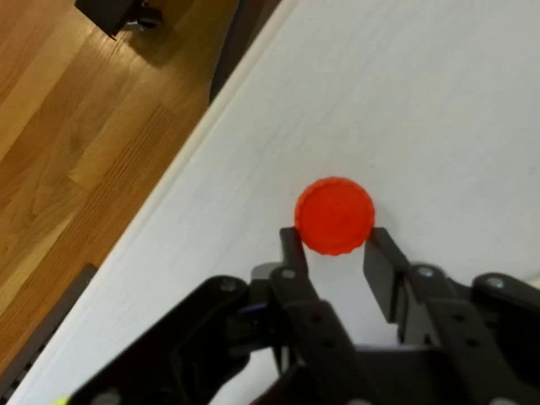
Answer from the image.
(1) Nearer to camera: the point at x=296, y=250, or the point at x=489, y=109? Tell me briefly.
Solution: The closer one is the point at x=296, y=250.
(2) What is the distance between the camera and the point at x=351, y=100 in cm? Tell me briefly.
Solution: Depth: 18.7 cm.
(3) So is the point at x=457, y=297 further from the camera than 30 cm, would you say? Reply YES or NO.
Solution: NO.
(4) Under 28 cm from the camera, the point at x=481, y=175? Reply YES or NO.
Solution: YES.
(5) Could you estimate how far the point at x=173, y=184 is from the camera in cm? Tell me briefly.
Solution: Its depth is about 19.1 cm.
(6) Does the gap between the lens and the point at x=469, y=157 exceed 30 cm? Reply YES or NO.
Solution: NO.
